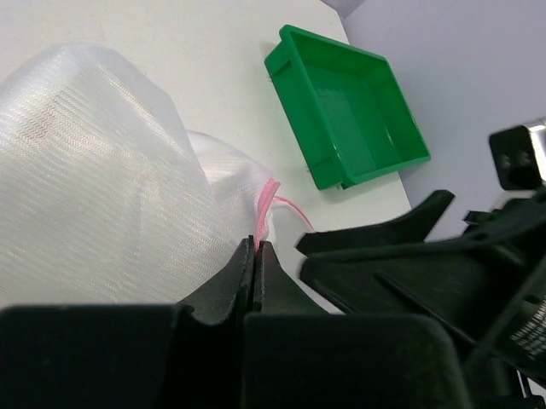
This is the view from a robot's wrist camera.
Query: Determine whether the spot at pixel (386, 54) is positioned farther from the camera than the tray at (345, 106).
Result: Yes.
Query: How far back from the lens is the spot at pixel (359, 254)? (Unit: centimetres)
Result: 15.3 cm.
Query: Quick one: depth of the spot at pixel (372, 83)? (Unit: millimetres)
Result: 742 mm.
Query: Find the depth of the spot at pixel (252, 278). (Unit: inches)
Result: 4.1 in.
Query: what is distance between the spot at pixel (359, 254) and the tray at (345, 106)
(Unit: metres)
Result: 0.547 m.
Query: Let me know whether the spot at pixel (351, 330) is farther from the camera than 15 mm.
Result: Yes.
